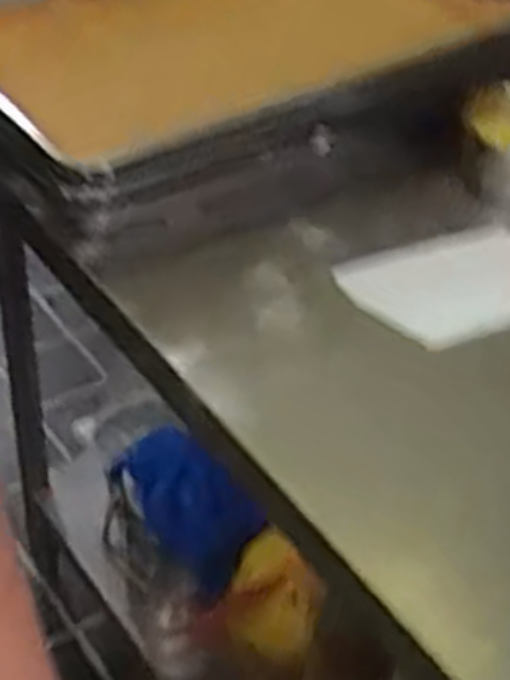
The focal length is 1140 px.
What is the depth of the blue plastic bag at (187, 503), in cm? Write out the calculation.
Edges: (124, 450), (234, 572)
Actual size ≈ 19.2 cm
Size in the image = √((234 - 124)² + (572 - 450)²) = 164 px
Depth = focal length × actual size / size in the image = 1140 × 19.2 / 164 = 133.5 cm
